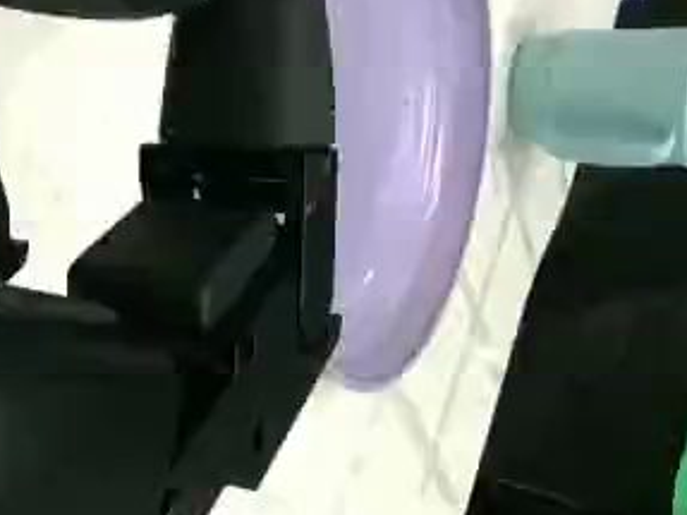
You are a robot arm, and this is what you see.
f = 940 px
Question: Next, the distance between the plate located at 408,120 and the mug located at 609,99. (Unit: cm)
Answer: roughly 17.4 cm

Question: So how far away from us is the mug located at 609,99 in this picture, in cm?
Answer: roughly 53.2 cm

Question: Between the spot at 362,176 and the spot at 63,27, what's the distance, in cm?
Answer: roughly 17.6 cm

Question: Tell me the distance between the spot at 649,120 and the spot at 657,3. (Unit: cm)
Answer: roughly 68.0 cm

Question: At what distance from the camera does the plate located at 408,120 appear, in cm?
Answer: roughly 40.5 cm

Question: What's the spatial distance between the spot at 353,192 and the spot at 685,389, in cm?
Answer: roughly 67.2 cm

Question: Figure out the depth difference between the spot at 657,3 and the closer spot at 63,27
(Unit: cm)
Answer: roughly 91.6 cm

